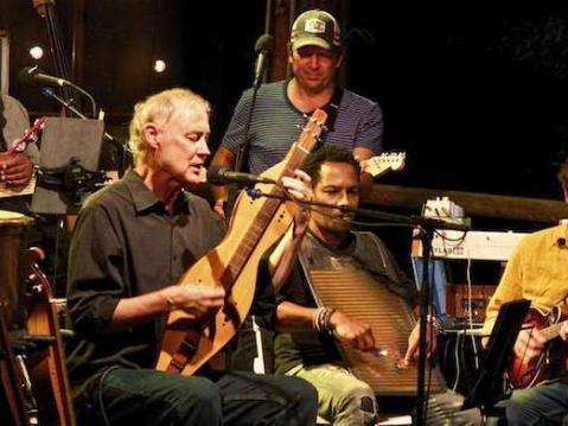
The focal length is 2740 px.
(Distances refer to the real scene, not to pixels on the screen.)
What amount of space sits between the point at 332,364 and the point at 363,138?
8.10 feet

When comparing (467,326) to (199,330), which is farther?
(467,326)

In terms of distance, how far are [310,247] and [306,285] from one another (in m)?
0.27

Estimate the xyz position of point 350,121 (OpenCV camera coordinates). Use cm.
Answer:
(32, -44, 1334)

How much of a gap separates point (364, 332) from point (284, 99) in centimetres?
284

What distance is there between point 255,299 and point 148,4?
35.9 feet

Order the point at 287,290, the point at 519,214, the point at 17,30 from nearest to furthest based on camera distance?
the point at 287,290 < the point at 519,214 < the point at 17,30

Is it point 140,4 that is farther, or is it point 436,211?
point 140,4

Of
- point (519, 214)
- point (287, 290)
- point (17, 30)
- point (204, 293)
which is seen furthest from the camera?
point (17, 30)

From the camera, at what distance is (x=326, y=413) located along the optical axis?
35.4ft

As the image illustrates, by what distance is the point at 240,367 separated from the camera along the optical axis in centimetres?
1047

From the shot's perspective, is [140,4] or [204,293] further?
[140,4]

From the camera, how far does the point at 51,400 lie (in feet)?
31.9

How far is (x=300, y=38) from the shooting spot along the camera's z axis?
13.4 metres

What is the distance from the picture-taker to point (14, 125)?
46.1ft

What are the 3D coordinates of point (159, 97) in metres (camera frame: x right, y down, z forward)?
(-0.46, -0.43, 10.14)

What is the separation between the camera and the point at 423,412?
9.83 meters

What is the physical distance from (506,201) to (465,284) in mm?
2554

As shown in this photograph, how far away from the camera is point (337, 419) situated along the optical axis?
35.1 ft

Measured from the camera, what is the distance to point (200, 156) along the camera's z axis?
10019 millimetres

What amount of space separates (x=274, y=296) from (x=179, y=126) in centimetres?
74

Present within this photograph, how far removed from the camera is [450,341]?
1246 centimetres

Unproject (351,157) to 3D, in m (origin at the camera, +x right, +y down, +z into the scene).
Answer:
(0.29, -0.24, 11.66)
